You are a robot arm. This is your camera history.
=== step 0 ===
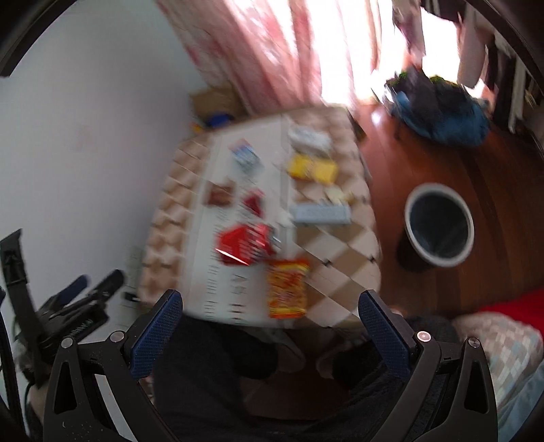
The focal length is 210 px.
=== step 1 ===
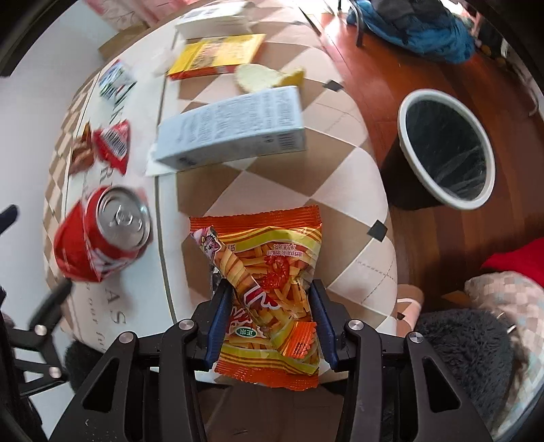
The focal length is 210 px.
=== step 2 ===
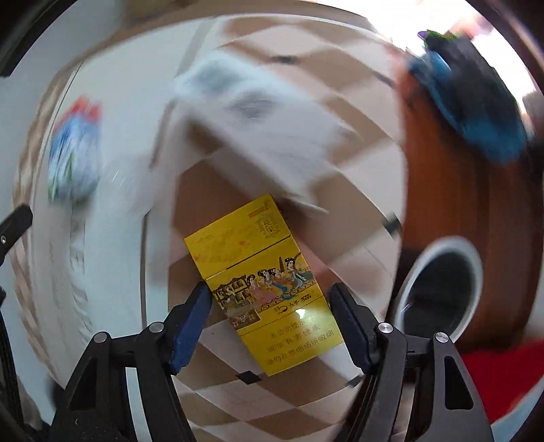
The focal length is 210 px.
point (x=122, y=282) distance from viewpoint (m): 0.162
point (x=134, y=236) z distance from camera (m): 0.162
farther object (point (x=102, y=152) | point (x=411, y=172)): point (x=411, y=172)
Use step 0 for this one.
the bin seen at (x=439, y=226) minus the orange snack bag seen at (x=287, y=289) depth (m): 0.232
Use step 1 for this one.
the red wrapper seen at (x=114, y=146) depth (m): 0.157
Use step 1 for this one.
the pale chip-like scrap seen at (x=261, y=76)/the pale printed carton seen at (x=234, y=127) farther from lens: pale chip-like scrap
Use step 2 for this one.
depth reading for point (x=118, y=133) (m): 0.166
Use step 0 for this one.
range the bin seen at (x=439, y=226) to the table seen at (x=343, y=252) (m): 0.527
